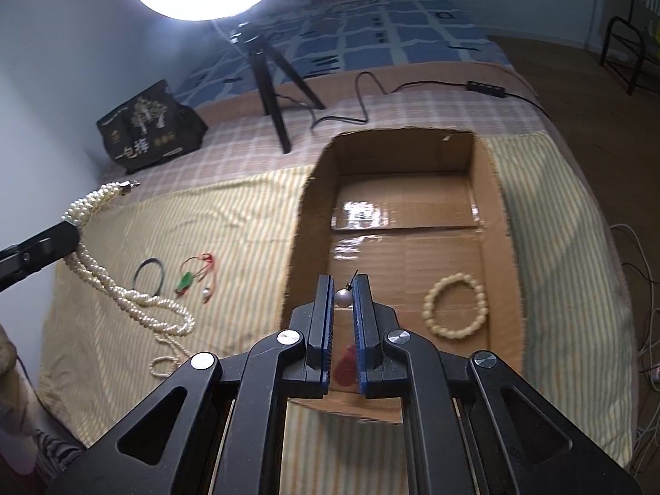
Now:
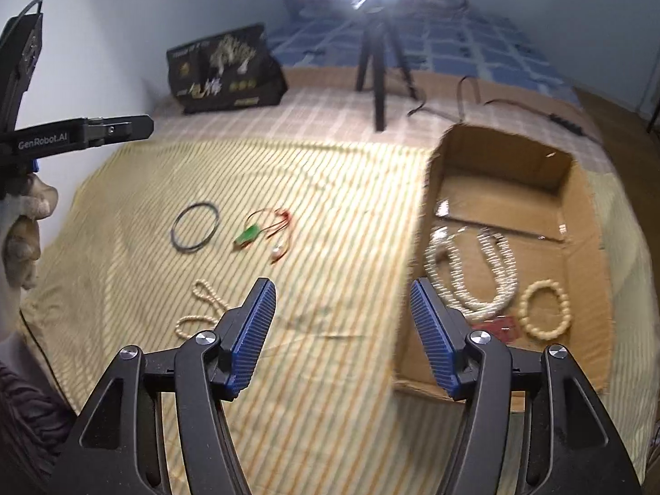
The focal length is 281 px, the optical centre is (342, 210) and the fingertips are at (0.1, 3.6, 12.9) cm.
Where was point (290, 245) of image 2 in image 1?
[216, 285]
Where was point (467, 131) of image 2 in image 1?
[350, 138]
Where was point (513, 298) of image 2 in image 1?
[419, 300]
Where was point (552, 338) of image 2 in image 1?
[466, 336]
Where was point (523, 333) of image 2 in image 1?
[431, 334]
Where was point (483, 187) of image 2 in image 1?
[385, 188]
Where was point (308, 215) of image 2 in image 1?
[227, 254]
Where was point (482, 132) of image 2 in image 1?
[366, 135]
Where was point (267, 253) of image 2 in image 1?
[200, 295]
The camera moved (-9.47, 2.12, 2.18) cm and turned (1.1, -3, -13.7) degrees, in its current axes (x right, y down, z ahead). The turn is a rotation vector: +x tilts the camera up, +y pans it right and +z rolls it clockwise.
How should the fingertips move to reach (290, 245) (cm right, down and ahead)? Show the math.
Match in image 1: (216, 285)
Lens distortion: too large to triangulate
Estimated depth ≈ 27.7 cm
Right of the camera = (x - centre x) × depth / focal length = (290 - 342) × 27.7 / 281 = -5.1 cm
Down from the camera = (y - centre y) × depth / focal length = (245 - 210) × 27.7 / 281 = 3.5 cm
From the fingertips = (right, down, depth) - fingertips = (-5.1, 3.5, 27.7) - (0.1, 3.6, 12.9) = (-5.2, -0.1, 14.8) cm
Between the fingers? no
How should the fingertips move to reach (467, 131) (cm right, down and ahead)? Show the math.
Match in image 1: (350, 138)
Lens distortion: too large to triangulate
Estimated depth ≈ 27.5 cm
Right of the camera ≈ 13.7 cm
Down from the camera ≈ -8.7 cm
From the fingertips = (right, down, depth) - fingertips = (13.7, -8.7, 27.5) - (0.1, 3.6, 12.9) = (13.6, -12.3, 14.6) cm
Between the fingers? no
